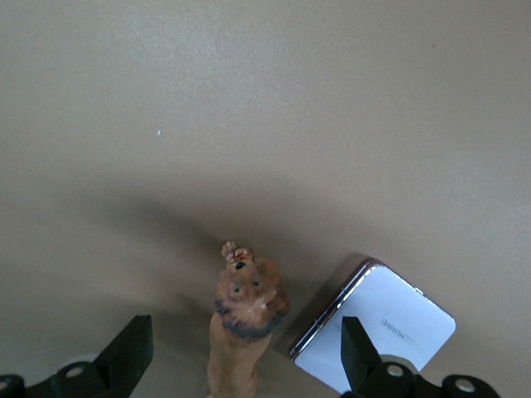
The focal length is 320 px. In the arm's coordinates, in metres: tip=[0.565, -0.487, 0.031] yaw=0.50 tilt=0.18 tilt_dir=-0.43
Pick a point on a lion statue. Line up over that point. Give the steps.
Lion statue: pixel (242, 318)
Going straight down, the gripper lands at: (247, 324)
Gap right in the image ~ -0.003 m
Gap up in the image ~ 0.016 m
Image right, in the arm's axes = (cos(yaw), sin(yaw)) = (cos(0.50), sin(0.50)) = (0.878, 0.479)
Image up, in the arm's axes = (-sin(yaw), cos(yaw)) = (-0.479, 0.878)
Move = gap right * image right + gap up * image up = -0.003 * (0.878, 0.479) + 0.016 * (-0.479, 0.878) = (-0.010, 0.013) m
Goal = tip + move = (0.565, -0.487) + (-0.010, 0.013) = (0.555, -0.474) m
Length of the move = sqrt((-0.010)**2 + 0.013**2) = 0.016 m
Lined up to begin with (within 0.02 m)? 0.016 < 0.02, so yes
